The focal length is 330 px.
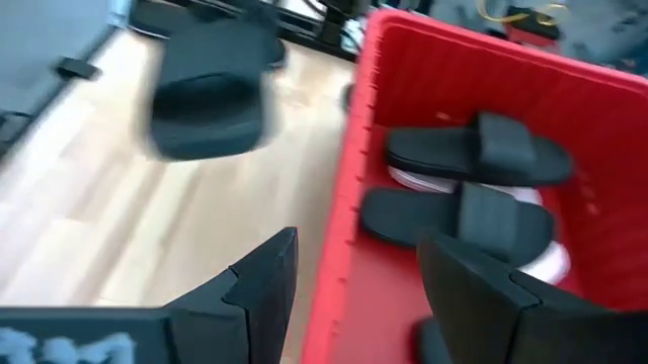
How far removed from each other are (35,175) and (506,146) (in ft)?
2.054

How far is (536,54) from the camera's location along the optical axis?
44.9 cm

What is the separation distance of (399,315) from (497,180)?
23.6 centimetres

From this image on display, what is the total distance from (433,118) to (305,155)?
22.7cm

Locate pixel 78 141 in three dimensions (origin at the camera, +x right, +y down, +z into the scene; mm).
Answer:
(-344, -61, 453)

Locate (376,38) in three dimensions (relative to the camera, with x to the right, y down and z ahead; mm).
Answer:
(63, -179, 401)

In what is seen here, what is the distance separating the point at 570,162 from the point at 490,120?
0.122 meters

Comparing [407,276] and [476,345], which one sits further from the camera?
[407,276]

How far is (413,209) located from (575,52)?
3200mm

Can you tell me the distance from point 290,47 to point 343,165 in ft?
1.494

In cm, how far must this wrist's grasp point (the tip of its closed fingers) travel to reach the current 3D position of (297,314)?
33.9

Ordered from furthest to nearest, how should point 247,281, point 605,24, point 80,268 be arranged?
point 605,24 → point 80,268 → point 247,281

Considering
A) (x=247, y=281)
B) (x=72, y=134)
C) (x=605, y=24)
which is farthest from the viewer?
(x=605, y=24)

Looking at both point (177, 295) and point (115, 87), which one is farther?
point (115, 87)

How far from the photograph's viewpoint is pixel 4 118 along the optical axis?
439mm

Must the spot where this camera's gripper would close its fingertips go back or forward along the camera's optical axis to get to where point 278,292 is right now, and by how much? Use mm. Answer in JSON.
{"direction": "back", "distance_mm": 30}

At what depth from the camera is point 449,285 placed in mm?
84

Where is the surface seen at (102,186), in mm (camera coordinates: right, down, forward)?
(-295, 3, 431)

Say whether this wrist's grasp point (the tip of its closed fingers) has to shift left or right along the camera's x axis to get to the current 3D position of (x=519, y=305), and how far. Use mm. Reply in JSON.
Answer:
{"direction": "right", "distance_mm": 25}

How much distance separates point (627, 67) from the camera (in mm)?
2471

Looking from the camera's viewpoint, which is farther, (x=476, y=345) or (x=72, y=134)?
(x=72, y=134)

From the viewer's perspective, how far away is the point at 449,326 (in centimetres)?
8.5

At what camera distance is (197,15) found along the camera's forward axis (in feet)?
1.983

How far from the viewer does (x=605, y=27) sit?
9.666 feet

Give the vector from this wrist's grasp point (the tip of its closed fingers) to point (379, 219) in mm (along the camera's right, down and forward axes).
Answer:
(63, 30, 339)

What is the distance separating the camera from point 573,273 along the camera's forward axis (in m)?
0.506

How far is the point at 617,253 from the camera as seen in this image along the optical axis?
448 mm
